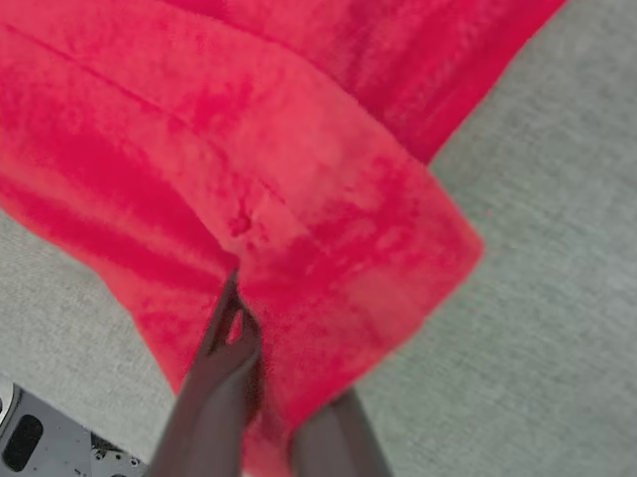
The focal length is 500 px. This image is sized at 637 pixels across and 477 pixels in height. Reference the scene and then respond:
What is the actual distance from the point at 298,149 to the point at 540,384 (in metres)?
0.081

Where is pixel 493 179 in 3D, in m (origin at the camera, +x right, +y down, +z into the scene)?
(0.037, -0.013, 0.112)

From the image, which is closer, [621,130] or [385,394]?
[621,130]

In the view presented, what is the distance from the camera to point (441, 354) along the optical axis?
0.408 feet

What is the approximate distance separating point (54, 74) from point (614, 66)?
12.0cm

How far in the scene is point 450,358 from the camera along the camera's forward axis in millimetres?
124

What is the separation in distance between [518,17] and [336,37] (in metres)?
0.035

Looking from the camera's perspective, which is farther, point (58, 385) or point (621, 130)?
point (58, 385)

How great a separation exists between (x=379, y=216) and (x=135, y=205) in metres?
0.057

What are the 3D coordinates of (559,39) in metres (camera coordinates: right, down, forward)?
(0.048, -0.040, 0.104)

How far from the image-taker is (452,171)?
0.113m

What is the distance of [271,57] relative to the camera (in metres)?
0.105

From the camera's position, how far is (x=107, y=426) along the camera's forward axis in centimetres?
14.8

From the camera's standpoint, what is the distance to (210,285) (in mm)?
118

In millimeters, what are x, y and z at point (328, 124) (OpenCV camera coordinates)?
(2, -24, 104)

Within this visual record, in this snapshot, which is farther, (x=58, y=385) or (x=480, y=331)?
(x=58, y=385)

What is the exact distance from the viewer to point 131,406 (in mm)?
143

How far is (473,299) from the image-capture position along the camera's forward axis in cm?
12.0

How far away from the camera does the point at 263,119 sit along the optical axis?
0.106m

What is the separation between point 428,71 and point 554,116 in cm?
2.8

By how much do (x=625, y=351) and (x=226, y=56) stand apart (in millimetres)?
112
